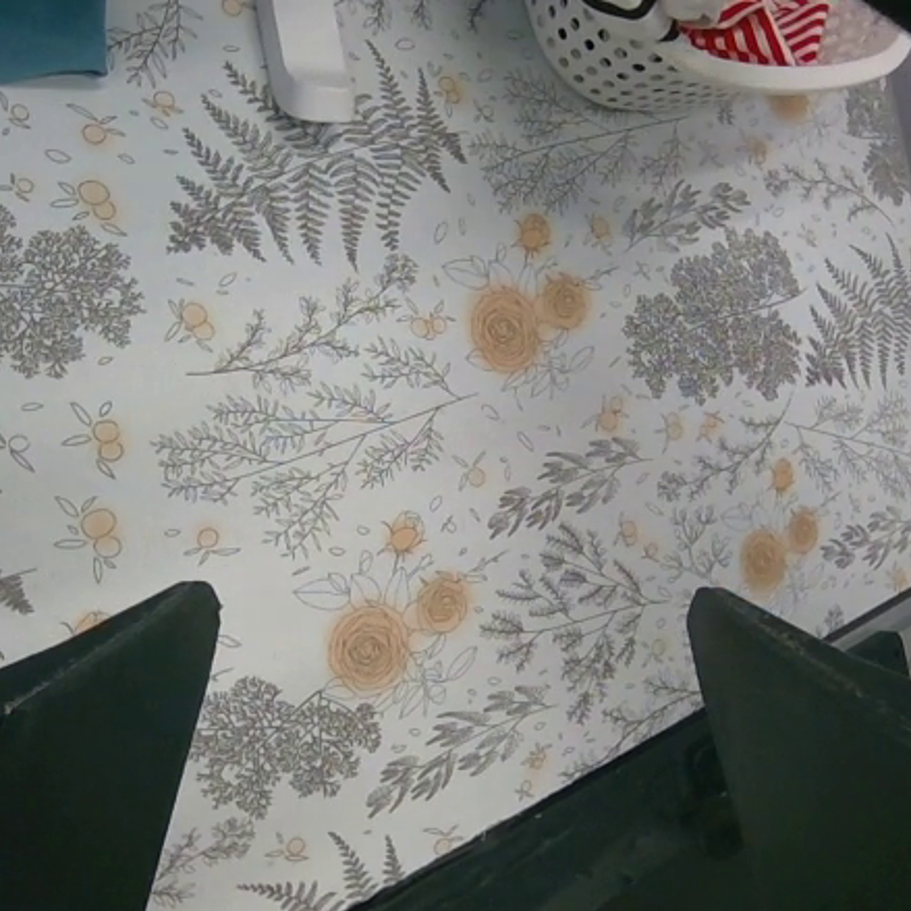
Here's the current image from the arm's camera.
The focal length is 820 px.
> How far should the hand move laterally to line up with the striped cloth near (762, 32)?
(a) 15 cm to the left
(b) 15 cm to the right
b
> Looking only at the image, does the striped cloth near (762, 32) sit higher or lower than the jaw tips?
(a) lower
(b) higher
b
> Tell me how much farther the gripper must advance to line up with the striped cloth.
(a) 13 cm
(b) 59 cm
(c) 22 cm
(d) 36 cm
d
